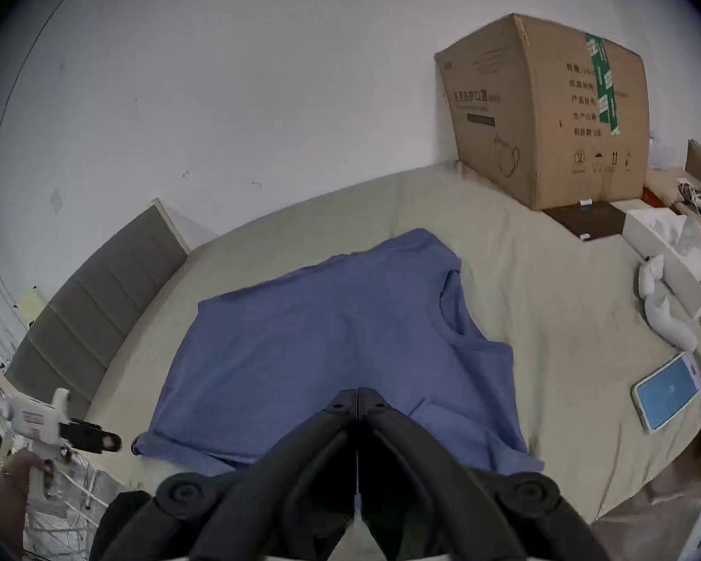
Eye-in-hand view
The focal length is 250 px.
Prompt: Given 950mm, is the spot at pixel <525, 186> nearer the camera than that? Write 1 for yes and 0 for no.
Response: 1

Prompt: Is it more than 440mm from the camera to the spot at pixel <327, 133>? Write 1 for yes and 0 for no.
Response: 1

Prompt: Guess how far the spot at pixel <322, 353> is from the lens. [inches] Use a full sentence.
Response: The spot at pixel <322, 353> appears at a camera distance of 15in.

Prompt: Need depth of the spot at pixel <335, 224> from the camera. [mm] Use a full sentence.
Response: The distance between the lens and the spot at pixel <335, 224> is 758mm.

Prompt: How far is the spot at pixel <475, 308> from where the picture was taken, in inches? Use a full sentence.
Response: The camera sees the spot at pixel <475, 308> at a depth of 14in.

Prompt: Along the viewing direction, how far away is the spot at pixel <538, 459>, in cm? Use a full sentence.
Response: Relative to the camera, the spot at pixel <538, 459> sits at a depth of 16cm.

